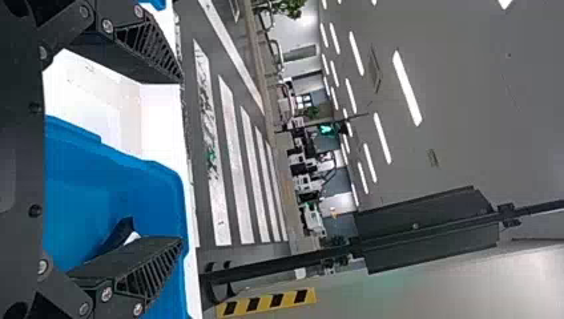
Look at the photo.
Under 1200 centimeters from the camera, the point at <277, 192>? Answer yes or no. Yes.
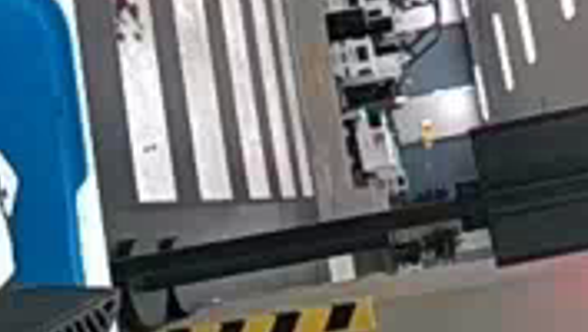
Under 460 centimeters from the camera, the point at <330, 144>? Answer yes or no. No.
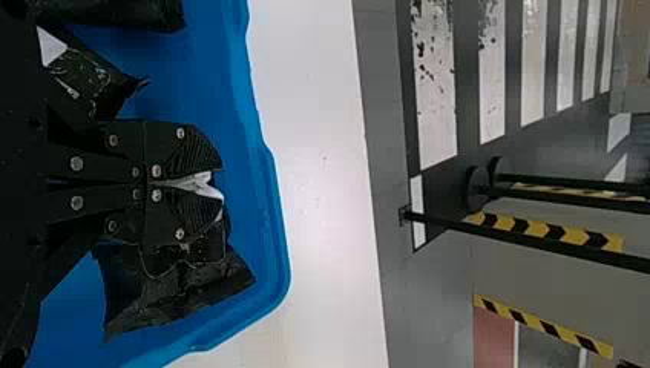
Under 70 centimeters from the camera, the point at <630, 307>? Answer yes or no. No.
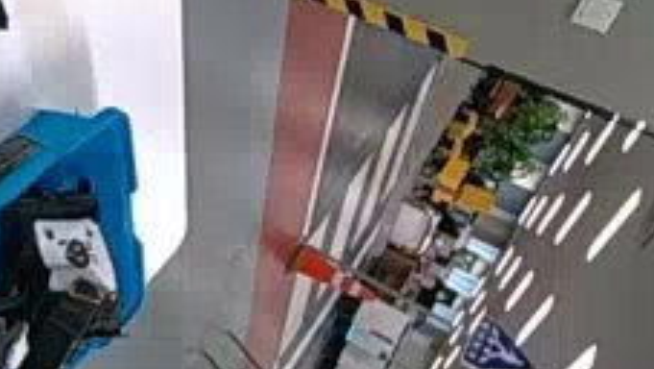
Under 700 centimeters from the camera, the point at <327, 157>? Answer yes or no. Yes.
